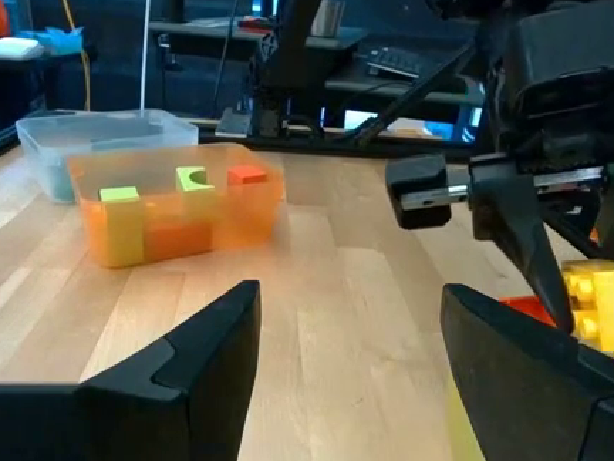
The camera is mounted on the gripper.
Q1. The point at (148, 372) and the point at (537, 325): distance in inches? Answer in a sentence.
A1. The point at (537, 325) lies at a distance from the point at (148, 372) of about 2.6 in.

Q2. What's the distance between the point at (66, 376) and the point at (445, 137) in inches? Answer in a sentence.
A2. A string stretched from the point at (66, 376) to the point at (445, 137) would measure 34.4 in.

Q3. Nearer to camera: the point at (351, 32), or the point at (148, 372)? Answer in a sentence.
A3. Between the point at (351, 32) and the point at (148, 372), the one closer to the camera is the point at (148, 372).

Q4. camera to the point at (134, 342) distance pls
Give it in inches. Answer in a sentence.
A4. The range from the camera to the point at (134, 342) is 12.6 in.

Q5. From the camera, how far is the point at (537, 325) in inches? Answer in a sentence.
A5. The estimated depth of the point at (537, 325) from the camera is 3.2 in.

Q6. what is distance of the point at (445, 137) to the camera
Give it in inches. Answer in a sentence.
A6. The point at (445, 137) lies at roughly 38.6 in from the camera.

